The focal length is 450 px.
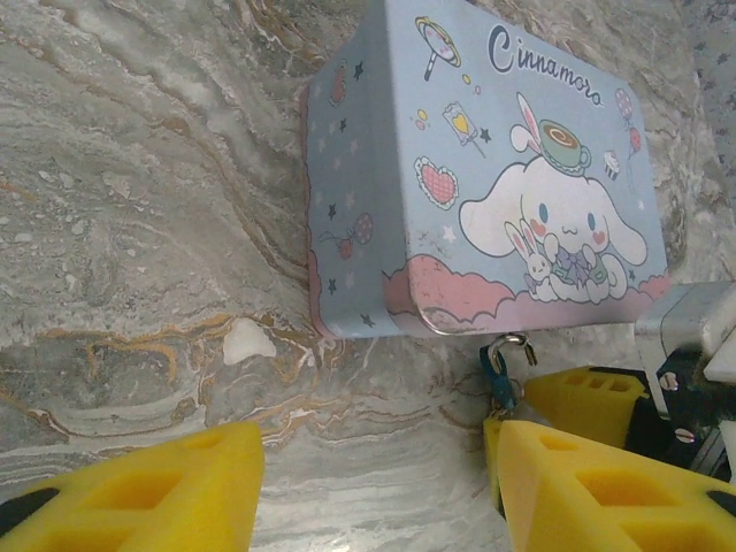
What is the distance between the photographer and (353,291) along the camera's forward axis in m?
0.166

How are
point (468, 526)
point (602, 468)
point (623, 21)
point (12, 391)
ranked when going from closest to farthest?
point (602, 468) < point (12, 391) < point (468, 526) < point (623, 21)

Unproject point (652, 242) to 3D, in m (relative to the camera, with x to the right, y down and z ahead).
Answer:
(0.142, -0.018, 0.227)

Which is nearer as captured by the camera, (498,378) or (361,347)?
(361,347)

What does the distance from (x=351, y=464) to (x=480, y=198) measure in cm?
12.5

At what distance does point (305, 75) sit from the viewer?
0.718 ft

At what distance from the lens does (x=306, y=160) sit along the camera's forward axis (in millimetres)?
204

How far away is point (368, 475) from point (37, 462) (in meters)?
0.124

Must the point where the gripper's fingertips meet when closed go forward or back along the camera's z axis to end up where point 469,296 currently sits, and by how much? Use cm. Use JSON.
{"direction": "forward", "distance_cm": 5.7}

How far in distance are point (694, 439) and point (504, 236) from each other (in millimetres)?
94

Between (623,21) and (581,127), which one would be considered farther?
(623,21)

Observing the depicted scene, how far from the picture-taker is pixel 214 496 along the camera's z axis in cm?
6.8

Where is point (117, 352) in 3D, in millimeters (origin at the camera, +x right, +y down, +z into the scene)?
(-89, 26, 155)

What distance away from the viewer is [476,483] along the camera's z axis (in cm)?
23.4

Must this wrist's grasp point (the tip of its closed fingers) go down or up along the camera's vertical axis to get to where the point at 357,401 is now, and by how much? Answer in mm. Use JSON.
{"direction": "down", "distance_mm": 22}

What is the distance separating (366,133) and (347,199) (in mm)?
25

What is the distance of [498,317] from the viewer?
156 millimetres

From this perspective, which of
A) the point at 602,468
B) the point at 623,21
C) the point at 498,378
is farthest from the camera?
the point at 623,21

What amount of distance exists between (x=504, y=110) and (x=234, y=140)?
0.112 metres

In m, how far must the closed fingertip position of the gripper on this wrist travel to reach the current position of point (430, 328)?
0.053

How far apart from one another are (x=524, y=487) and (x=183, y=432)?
12.9 centimetres

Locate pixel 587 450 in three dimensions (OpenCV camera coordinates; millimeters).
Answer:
(36, 29, 75)

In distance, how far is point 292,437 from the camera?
0.605ft

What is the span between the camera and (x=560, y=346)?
0.294 meters

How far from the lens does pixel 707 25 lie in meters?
0.570

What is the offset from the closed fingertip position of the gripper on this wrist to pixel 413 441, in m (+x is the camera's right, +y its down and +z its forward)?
(0.018, 0.044, 0.124)

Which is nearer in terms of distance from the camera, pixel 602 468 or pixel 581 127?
pixel 602 468
